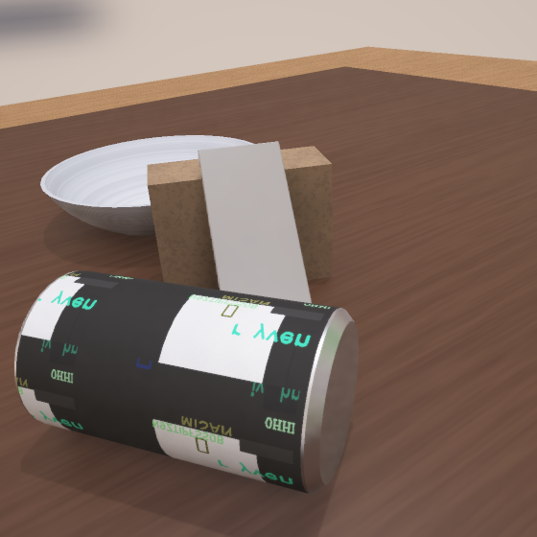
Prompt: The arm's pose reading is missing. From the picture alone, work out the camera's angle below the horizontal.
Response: 28°

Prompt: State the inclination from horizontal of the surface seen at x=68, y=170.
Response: 60°

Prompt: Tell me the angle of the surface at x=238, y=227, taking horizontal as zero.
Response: 45°

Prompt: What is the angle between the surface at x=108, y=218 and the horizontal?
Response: 55°

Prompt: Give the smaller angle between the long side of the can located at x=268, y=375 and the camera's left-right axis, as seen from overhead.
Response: 20°

